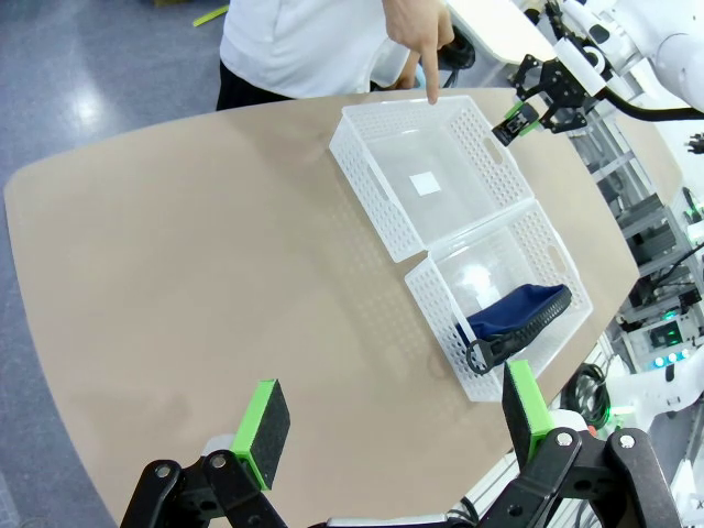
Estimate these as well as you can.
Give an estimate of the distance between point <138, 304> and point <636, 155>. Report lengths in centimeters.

Roughly 233.0 cm.

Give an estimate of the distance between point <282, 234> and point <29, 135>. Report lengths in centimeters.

Roughly 145.9 cm.

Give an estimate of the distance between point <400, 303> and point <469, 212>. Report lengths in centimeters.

Roughly 22.3 cm.

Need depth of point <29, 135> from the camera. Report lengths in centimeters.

Roughly 113.8 cm.

